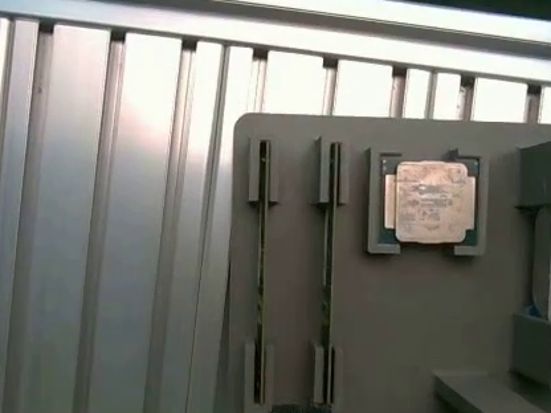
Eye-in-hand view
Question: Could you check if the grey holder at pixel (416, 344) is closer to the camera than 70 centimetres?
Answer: Yes.

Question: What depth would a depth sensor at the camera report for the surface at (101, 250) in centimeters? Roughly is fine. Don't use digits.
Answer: Twenty-nine centimetres.

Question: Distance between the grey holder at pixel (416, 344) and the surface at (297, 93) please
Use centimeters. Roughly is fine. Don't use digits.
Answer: Sixteen centimetres.

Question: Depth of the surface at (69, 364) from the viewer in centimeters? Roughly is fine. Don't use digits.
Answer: Twenty-eight centimetres.

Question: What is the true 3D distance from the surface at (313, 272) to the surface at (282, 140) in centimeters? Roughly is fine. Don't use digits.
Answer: Seven centimetres.

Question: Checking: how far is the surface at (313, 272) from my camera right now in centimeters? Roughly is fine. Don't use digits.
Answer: Twenty-nine centimetres.

